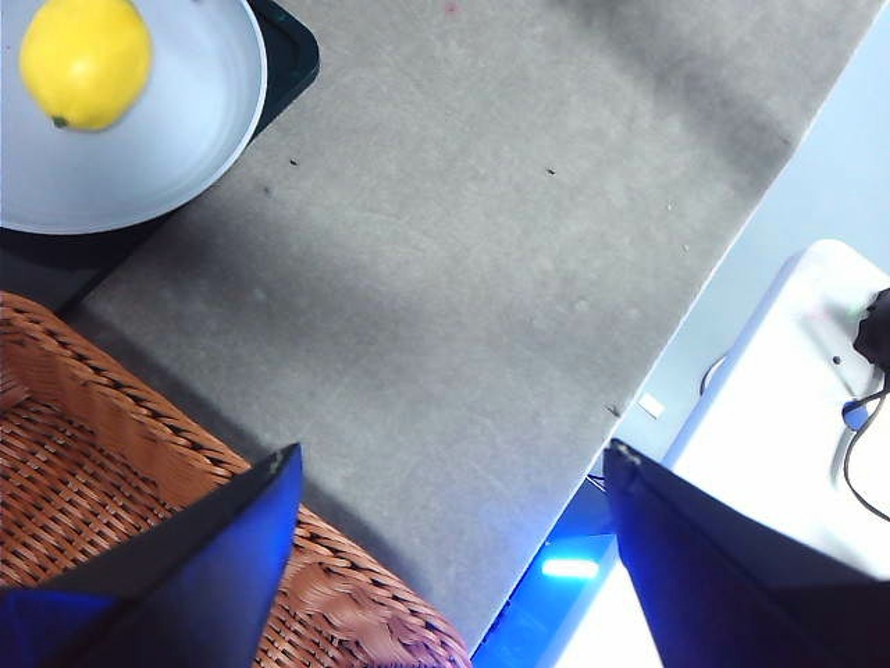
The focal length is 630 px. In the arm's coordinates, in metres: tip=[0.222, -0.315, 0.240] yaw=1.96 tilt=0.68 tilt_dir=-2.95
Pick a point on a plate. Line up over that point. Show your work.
Plate: pixel (182, 155)
Spot straight below the gripper: (391, 507)
Gap right in the image: about -0.127 m
Gap up in the image: about 0.199 m
Image right, in the arm's axes = (cos(yaw), sin(yaw)) = (cos(1.96), sin(1.96)) = (-0.379, 0.925)
Image up, in the arm's axes = (-sin(yaw), cos(yaw)) = (-0.925, -0.379)
Move = gap right * image right + gap up * image up = -0.127 * (-0.379, 0.925) + 0.199 * (-0.925, -0.379) = (-0.136, -0.193) m
Goal = tip + move = (0.222, -0.315) + (-0.136, -0.193) = (0.086, -0.508) m
Distance to move = sqrt((-0.136)^2 + (-0.193)^2) = 0.236 m
Lined up already (within 0.02 m)? 0.236 >= 0.02, so no
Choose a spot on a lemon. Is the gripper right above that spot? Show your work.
Lemon: pixel (88, 59)
Spot straight below the gripper: (391, 507)
Gap right in the image: about -0.165 m
Gap up in the image: about 0.221 m
Image right, in the arm's axes = (cos(yaw), sin(yaw)) = (cos(1.96), sin(1.96)) = (-0.379, 0.925)
Image up, in the arm's axes = (-sin(yaw), cos(yaw)) = (-0.925, -0.379)
Move = gap right * image right + gap up * image up = -0.165 * (-0.379, 0.925) + 0.221 * (-0.925, -0.379) = (-0.142, -0.236) m
Goal = tip + move = (0.222, -0.315) + (-0.142, -0.236) = (0.080, -0.551) m
Distance to move = sqrt((-0.142)^2 + (-0.236)^2) = 0.275 m
Lined up (within 0.02 m)? 0.275 >= 0.02, so no
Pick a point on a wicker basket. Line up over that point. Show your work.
Wicker basket: pixel (84, 475)
Spot straight below the gripper: (391, 507)
Gap right in the image: about -0.154 m
Gap up in the image: about 0.015 m
Image right, in the arm's axes = (cos(yaw), sin(yaw)) = (cos(1.96), sin(1.96)) = (-0.379, 0.925)
Image up, in the arm's axes = (-sin(yaw), cos(yaw)) = (-0.925, -0.379)
Move = gap right * image right + gap up * image up = -0.154 * (-0.379, 0.925) + 0.015 * (-0.925, -0.379) = (0.044, -0.148) m
Goal = tip + move = (0.222, -0.315) + (0.044, -0.148) = (0.266, -0.463) m
Distance to move = sqrt(0.044^2 + (-0.148)^2) = 0.154 m
Lined up already (within 0.02 m)? 0.154 >= 0.02, so no
